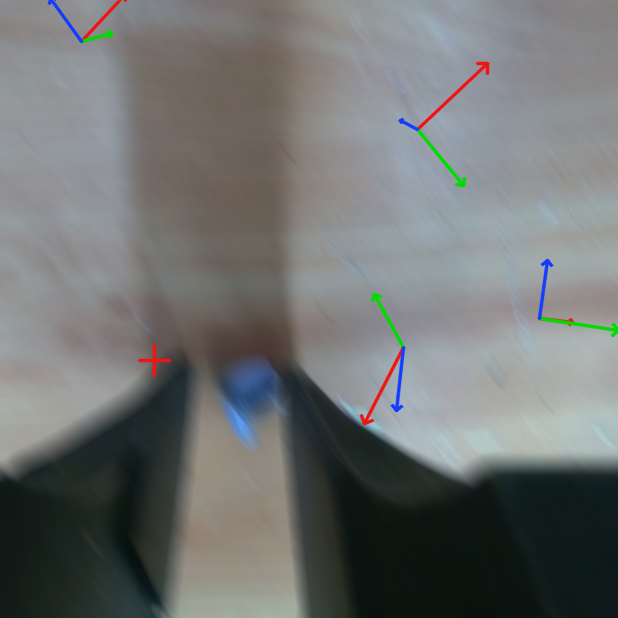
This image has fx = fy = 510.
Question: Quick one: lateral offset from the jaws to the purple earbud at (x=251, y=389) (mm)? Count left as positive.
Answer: -5

